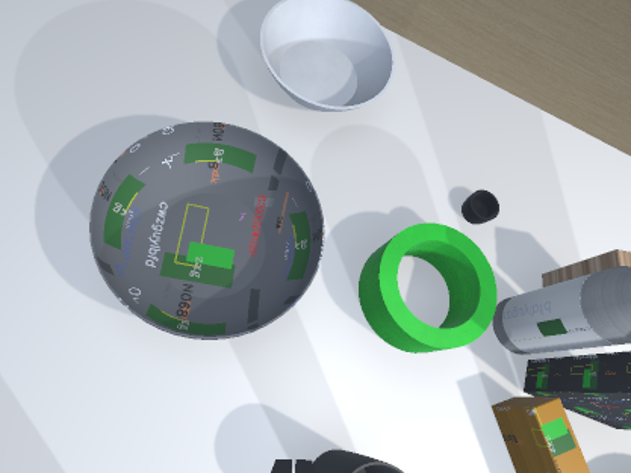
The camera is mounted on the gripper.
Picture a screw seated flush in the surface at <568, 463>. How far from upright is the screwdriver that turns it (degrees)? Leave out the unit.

0

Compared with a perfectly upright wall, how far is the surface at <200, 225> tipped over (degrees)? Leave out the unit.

90

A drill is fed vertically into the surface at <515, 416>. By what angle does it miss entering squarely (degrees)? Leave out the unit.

90

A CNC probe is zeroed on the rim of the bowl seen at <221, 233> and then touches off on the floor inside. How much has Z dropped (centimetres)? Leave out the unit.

5.2

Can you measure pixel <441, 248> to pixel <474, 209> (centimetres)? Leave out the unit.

7.2

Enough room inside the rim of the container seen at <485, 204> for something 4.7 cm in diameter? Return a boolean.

false

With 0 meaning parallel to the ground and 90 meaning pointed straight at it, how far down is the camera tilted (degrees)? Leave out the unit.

65

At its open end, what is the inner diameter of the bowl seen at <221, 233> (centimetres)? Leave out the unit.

17.0

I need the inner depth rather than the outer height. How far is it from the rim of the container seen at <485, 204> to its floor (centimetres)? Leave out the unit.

1.4

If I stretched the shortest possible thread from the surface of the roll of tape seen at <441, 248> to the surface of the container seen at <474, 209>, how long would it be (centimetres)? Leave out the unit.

4.8

